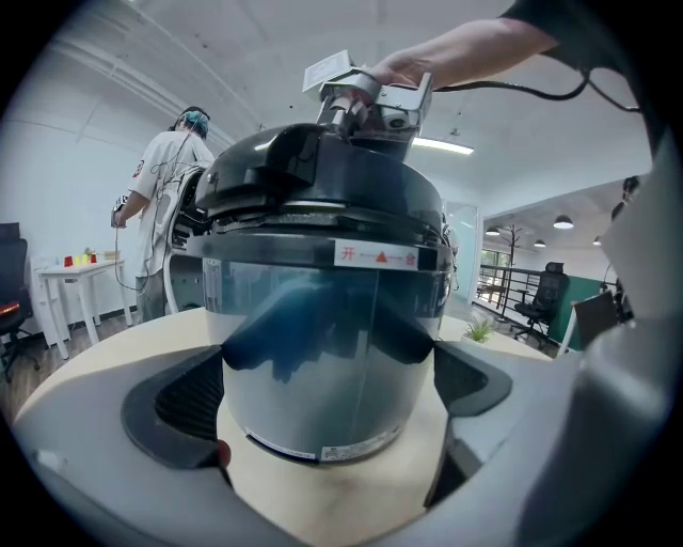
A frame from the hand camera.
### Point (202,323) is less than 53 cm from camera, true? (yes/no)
Yes.

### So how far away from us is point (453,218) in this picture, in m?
It's 3.335 m away.

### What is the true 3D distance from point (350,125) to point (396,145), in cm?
The distance is about 7.2 cm.

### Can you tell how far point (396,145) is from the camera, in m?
Point (396,145) sits about 0.180 m away.

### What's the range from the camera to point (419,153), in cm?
I'd estimate 316.2 cm.

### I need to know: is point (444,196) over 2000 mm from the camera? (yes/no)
Yes.

